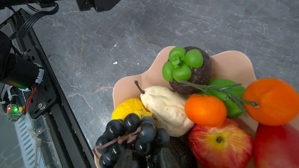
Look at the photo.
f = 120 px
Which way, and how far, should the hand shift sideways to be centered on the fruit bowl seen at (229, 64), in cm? right 12.4 centimetres
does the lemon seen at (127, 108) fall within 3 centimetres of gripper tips no
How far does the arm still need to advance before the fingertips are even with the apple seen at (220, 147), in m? roughly 0.031 metres
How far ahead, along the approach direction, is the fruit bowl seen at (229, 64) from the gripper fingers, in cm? roughly 10.8 centimetres
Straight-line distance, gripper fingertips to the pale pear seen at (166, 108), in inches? roughly 2.9 inches
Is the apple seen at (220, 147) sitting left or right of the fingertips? right
